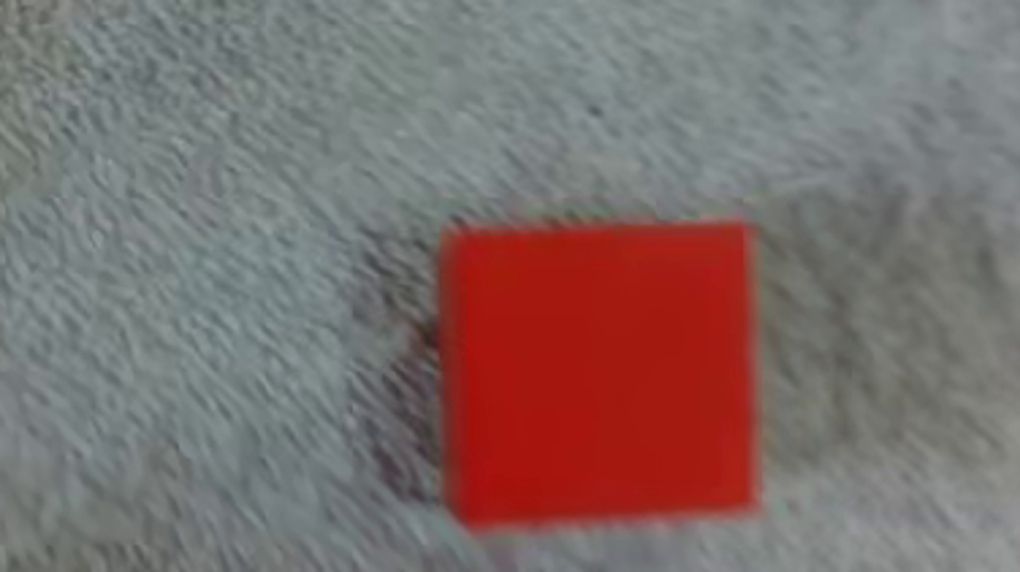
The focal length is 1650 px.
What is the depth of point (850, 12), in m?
0.242
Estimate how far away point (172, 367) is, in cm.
23.0
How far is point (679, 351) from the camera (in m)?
0.200
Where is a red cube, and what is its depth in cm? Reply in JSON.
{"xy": [600, 340], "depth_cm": 19.9}
